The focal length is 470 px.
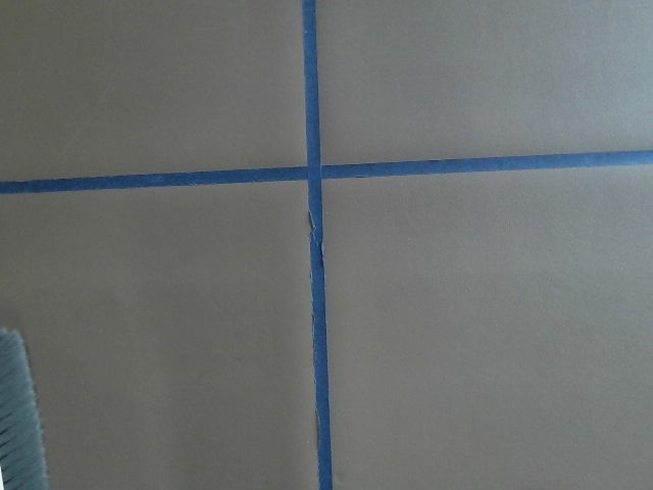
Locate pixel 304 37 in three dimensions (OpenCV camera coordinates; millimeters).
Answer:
(-17, -155, 354)

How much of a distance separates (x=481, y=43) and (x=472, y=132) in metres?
0.066

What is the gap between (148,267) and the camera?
360 millimetres

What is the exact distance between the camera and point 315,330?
0.353 m

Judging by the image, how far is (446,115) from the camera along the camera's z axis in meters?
0.349

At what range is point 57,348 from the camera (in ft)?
1.190

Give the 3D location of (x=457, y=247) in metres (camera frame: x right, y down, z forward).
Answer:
(0.096, 0.003, 0.349)

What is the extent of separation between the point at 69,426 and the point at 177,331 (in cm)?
11.2

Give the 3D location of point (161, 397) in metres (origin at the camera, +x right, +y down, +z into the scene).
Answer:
(-0.126, 0.117, 0.359)

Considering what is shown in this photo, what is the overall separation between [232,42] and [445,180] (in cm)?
19.1

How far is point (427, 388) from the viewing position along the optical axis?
1.146ft

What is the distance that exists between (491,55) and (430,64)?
45mm

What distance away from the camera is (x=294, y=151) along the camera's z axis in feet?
1.163

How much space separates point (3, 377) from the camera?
0.355 metres

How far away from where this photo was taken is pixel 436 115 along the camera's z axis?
349mm

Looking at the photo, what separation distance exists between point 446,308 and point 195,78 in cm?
25.6

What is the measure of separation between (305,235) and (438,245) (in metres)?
0.099

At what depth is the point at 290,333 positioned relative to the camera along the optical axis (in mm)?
354
